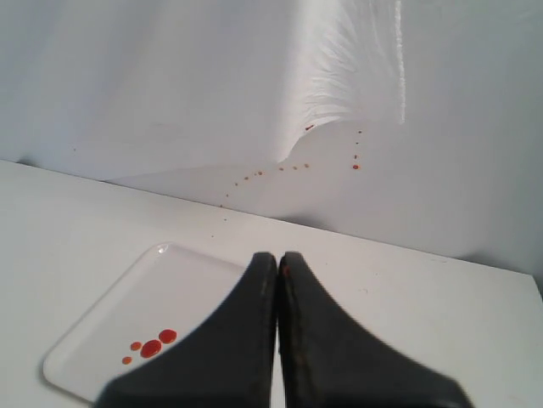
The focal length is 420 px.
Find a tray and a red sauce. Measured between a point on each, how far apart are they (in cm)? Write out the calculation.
Tray: at (170, 281), depth ≈ 62.9 cm
Red sauce: at (151, 347), depth ≈ 52.9 cm
Difference across the image ≈ 5.9 cm
Depth difference = 62.9 − 52.9 = 10.0 cm
Total distance = √(difference across the image² + depth difference²) = √(5.9² + 10.0²) = 11.6 cm
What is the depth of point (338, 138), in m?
0.68
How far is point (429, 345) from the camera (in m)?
0.57
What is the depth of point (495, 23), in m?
0.54
